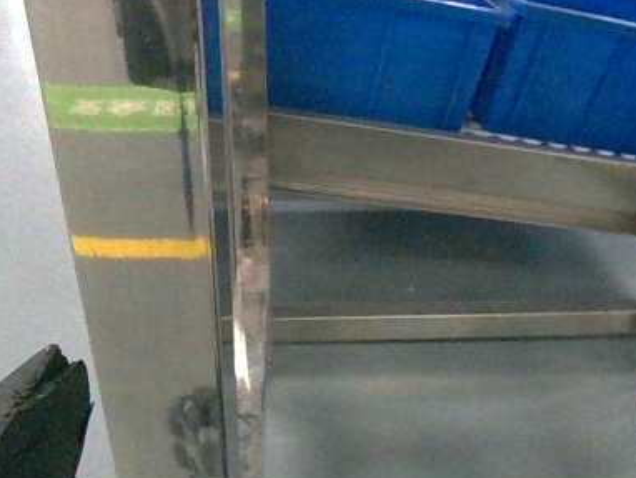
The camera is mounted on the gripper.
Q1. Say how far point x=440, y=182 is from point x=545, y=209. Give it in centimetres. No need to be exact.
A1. 15 centimetres

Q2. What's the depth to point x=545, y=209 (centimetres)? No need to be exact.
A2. 90 centimetres

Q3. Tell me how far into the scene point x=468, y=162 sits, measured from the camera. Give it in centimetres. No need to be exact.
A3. 85 centimetres

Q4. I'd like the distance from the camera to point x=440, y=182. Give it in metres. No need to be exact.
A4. 0.86 metres

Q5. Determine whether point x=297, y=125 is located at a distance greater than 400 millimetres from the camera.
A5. yep

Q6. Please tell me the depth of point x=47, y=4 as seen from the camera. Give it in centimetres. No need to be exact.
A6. 14 centimetres

